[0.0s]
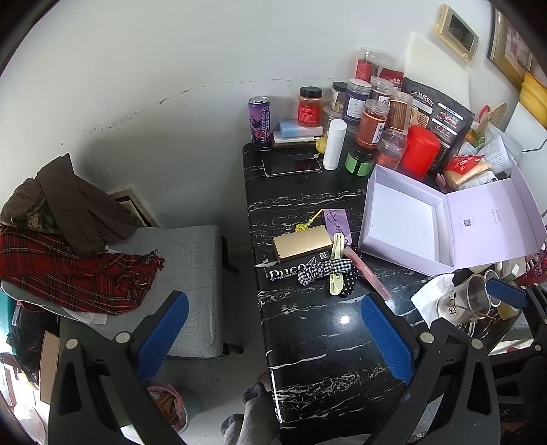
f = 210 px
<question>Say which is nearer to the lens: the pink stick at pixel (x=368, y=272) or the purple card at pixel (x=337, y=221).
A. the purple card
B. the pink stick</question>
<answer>B. the pink stick</answer>
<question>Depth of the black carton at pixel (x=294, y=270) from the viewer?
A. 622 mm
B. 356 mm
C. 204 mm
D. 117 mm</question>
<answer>B. 356 mm</answer>
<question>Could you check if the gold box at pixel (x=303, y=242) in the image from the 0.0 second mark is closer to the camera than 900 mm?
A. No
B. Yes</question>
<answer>B. Yes</answer>
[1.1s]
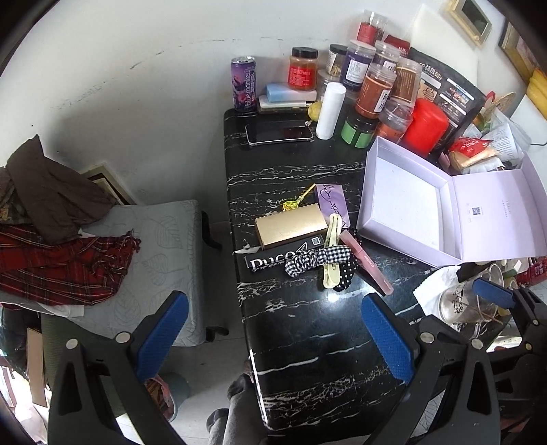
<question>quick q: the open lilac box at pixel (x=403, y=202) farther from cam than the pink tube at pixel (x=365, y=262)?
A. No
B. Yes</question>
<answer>B. Yes</answer>
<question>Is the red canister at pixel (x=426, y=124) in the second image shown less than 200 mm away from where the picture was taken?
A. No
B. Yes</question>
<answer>A. No</answer>
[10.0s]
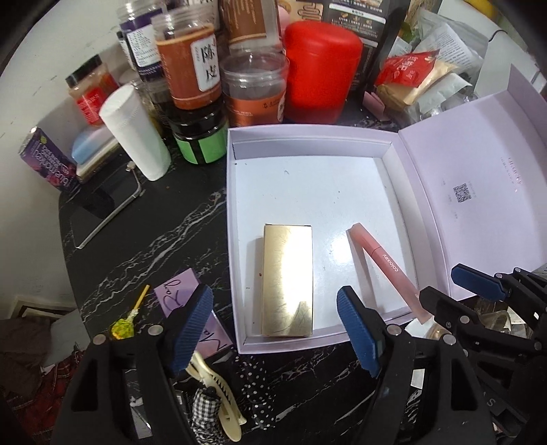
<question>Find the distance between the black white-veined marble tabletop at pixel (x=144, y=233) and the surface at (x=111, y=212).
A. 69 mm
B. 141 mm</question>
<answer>A. 69 mm</answer>
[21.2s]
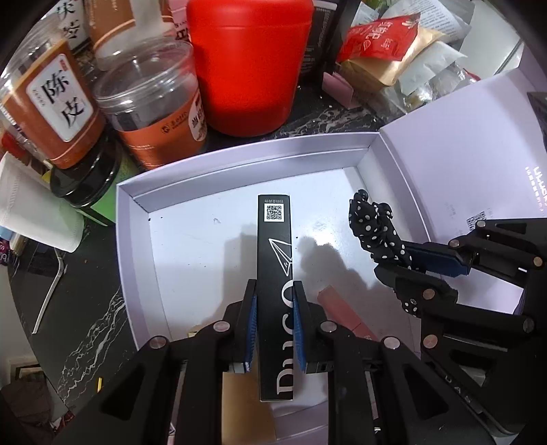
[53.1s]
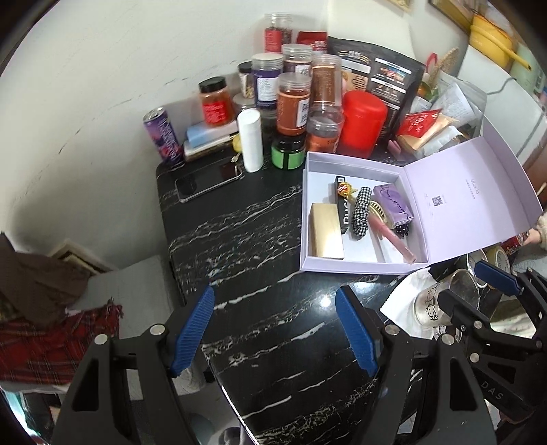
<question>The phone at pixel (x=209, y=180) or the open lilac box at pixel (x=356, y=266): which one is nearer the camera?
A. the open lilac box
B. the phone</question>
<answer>A. the open lilac box</answer>
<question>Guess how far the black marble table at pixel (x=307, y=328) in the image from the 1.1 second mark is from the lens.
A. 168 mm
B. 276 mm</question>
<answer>B. 276 mm</answer>
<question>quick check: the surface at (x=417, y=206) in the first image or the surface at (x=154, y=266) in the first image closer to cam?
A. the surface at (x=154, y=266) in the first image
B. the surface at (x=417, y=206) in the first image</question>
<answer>B. the surface at (x=417, y=206) in the first image</answer>
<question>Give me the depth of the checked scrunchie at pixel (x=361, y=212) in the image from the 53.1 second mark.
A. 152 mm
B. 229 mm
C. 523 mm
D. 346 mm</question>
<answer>D. 346 mm</answer>
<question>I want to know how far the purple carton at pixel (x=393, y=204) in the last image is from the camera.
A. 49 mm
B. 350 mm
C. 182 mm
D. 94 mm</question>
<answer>B. 350 mm</answer>
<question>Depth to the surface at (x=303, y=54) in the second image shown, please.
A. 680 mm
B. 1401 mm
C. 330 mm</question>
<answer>C. 330 mm</answer>
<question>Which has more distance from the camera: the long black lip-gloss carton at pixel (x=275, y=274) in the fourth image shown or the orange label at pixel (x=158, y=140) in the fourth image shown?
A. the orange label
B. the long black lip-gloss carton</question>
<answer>A. the orange label</answer>
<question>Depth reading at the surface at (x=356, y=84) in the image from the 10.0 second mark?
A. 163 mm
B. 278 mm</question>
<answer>B. 278 mm</answer>
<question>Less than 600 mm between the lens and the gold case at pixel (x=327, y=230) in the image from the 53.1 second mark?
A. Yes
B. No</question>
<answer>A. Yes</answer>
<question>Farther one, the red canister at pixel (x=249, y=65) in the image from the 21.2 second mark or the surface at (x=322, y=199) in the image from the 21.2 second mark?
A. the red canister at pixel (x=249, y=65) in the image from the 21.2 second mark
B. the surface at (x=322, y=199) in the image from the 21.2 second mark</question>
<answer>B. the surface at (x=322, y=199) in the image from the 21.2 second mark</answer>
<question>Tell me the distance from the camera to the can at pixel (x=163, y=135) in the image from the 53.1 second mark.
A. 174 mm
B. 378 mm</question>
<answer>B. 378 mm</answer>
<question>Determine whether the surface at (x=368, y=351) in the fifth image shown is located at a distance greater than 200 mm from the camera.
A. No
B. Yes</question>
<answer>A. No</answer>
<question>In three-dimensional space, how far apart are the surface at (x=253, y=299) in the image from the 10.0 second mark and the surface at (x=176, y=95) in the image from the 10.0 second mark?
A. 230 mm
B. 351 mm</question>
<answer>A. 230 mm</answer>
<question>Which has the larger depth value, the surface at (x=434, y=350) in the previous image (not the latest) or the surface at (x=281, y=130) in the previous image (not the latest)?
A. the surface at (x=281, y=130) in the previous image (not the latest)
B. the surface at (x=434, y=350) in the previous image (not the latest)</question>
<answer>A. the surface at (x=281, y=130) in the previous image (not the latest)</answer>
